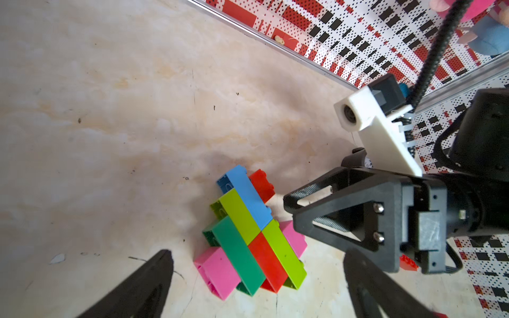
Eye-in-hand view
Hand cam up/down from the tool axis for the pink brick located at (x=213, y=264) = down
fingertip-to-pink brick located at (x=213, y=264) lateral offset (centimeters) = left: 4
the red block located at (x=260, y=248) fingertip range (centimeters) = 8
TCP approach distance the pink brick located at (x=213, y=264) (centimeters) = 3
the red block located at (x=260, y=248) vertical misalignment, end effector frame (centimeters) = down: 6
